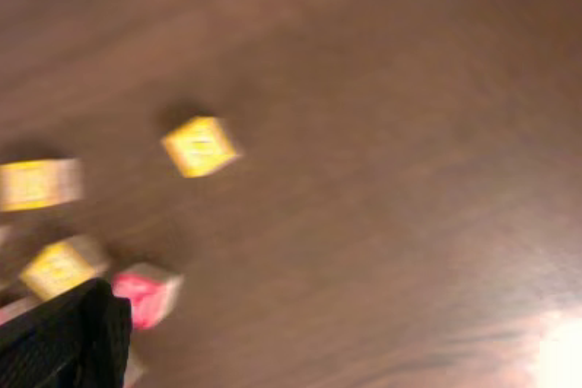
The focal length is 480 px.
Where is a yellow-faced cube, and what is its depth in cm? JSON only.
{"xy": [37, 183], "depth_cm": 30.8}
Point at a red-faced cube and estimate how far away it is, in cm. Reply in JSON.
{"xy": [146, 283], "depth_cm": 30.9}
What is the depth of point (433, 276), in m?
0.340
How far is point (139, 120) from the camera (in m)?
0.341
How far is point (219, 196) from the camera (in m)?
0.340
